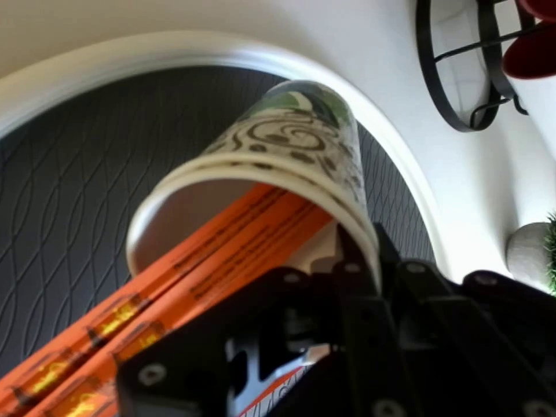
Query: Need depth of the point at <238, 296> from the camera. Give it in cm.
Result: 11.4 cm
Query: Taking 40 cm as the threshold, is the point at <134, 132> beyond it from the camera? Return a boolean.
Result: False
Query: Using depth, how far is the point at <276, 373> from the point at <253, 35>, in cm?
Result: 22.5 cm
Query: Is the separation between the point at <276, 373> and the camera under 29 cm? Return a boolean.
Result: True
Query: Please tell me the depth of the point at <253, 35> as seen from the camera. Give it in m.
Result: 0.277 m
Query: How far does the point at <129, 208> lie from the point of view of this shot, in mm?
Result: 201 mm
